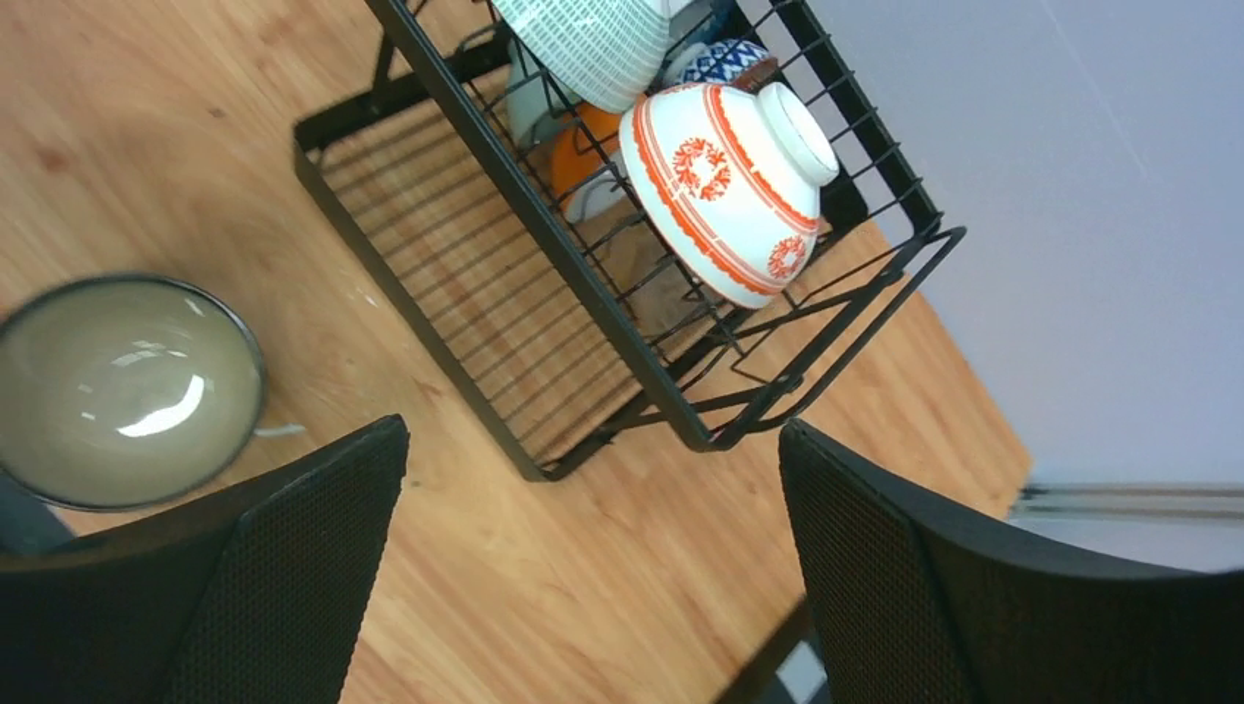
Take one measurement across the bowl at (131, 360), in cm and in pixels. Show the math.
Actual size ≈ 12.2 cm
Edge pixels: (132, 275), (132, 508)
Size in the image = 508 - 275 = 233 px
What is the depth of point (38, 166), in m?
0.377
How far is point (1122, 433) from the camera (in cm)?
65.6
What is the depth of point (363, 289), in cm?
44.6
